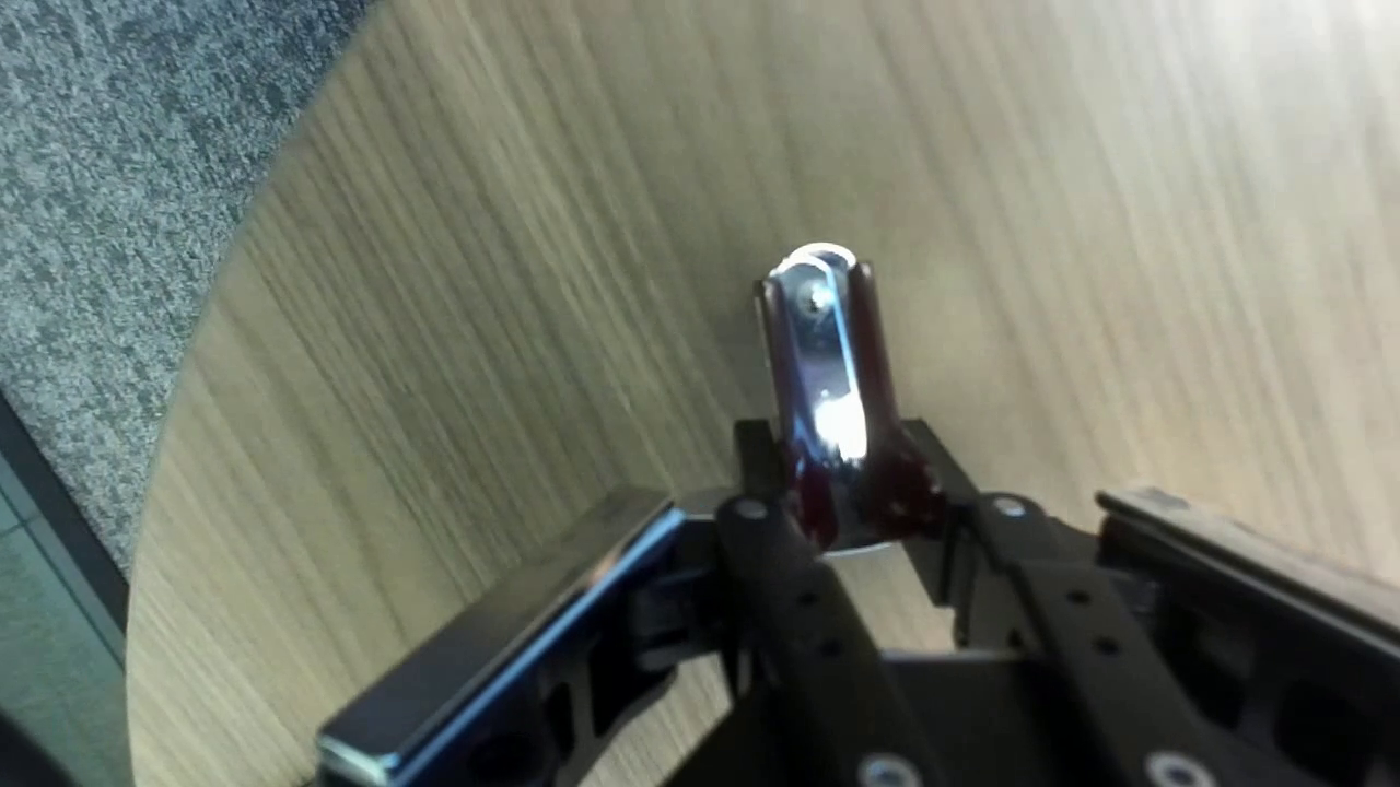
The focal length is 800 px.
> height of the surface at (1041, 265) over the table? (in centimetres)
approx. 0.0 centimetres
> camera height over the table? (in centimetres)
approx. 18.0 centimetres
